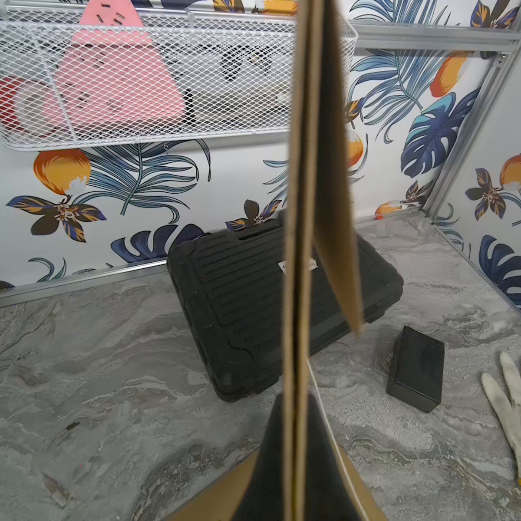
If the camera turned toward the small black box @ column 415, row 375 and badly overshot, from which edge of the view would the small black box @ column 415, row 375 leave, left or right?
left

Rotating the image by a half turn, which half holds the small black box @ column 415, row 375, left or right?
left

